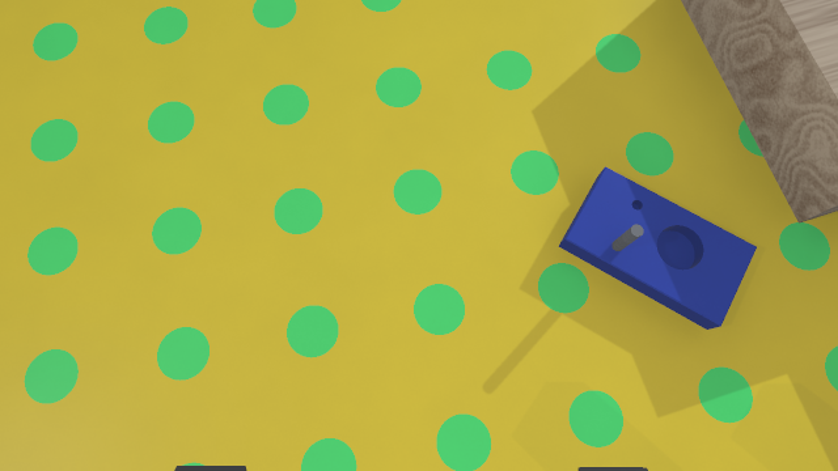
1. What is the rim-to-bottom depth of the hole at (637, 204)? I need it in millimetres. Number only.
4
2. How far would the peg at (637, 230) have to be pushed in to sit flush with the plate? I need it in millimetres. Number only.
21
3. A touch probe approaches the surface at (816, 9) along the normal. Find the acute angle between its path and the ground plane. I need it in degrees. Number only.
90
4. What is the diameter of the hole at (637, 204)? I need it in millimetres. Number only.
4
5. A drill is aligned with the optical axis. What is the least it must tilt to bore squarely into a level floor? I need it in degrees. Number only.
16
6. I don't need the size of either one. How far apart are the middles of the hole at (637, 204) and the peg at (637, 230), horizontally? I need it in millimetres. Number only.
19
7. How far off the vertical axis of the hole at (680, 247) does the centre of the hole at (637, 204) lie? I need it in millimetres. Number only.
23
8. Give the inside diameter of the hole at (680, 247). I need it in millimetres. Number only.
18
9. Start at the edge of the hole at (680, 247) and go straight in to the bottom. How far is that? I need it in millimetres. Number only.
7
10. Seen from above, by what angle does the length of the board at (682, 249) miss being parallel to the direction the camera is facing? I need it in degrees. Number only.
58
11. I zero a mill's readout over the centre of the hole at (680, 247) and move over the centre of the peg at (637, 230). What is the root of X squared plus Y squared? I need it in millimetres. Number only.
24
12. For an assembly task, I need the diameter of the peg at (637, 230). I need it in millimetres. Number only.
5
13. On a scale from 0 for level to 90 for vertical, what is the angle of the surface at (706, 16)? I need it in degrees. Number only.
90
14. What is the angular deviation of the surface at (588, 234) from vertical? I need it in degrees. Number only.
90
